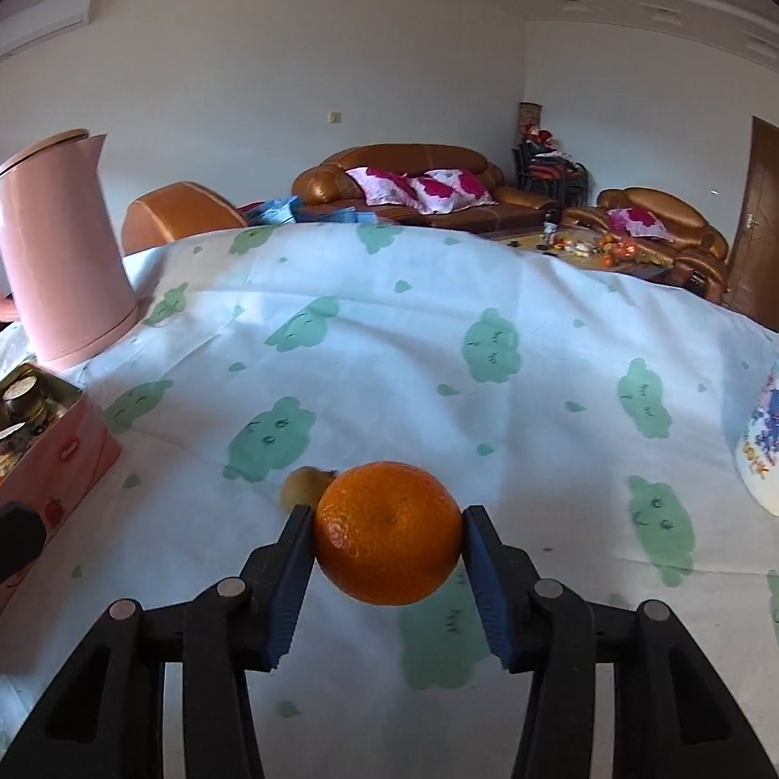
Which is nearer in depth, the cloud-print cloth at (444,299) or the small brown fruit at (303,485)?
The small brown fruit is the nearer one.
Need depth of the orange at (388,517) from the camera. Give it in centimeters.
It's 10.3 centimeters away.
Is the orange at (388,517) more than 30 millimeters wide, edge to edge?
yes
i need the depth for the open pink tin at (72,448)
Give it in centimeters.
15.8 centimeters.
